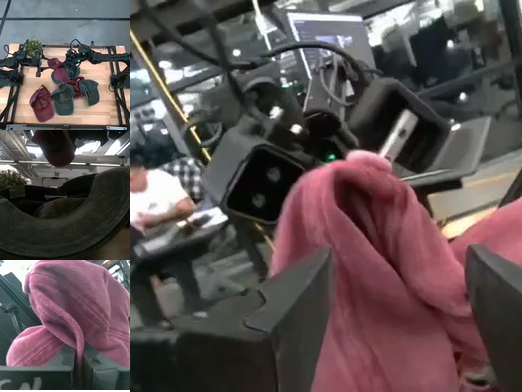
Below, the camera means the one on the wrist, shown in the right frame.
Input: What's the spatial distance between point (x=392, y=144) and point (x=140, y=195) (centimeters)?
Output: That's roughly 313.4 centimeters.
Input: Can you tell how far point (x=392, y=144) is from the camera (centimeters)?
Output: Roughly 23.2 centimeters.
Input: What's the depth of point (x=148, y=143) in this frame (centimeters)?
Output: It's 347.4 centimeters away.
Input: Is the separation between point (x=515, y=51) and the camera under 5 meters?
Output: yep
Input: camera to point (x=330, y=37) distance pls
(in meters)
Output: Its depth is about 1.298 meters.
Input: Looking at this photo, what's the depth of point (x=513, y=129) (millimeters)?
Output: Roughly 3309 millimeters from the viewpoint.
